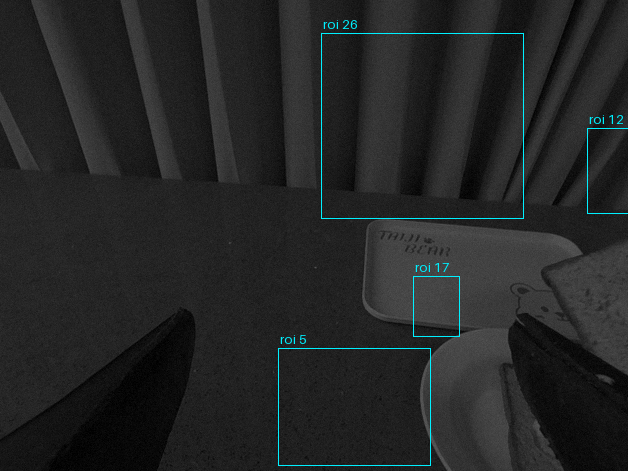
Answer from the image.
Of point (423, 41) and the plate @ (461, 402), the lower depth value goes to the plate @ (461, 402).
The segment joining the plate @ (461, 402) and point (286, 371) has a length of 164 millimetres.
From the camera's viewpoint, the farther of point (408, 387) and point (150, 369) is point (408, 387).
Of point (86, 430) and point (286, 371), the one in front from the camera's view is point (86, 430).
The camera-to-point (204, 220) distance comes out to 642 millimetres.
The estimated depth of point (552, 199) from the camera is 694 millimetres.
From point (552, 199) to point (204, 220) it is 610 millimetres.
